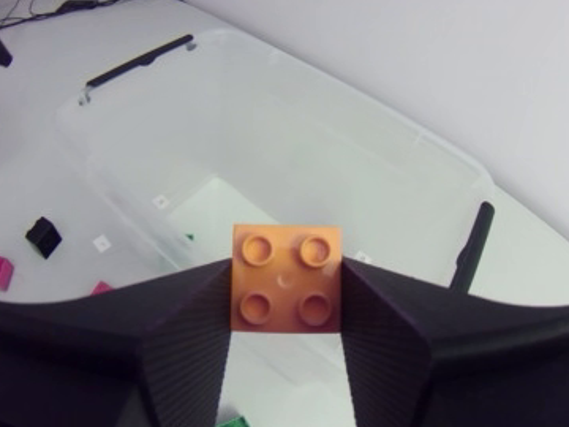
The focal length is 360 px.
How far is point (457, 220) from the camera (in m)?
0.242
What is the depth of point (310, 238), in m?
0.099
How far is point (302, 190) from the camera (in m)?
0.356
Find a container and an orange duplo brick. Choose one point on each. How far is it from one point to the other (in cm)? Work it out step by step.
Container: pixel (272, 111), depth ≈ 32.8 cm
Orange duplo brick: pixel (285, 277), depth ≈ 9.8 cm
Offset in the image plane ≈ 8.6 cm
Depth offset = 32.8 - 9.8 = 23.0 cm
Straight-line distance = √(offset in the image plane² + depth offset²) = √(8.6² + 23.0²) = 24.6 cm
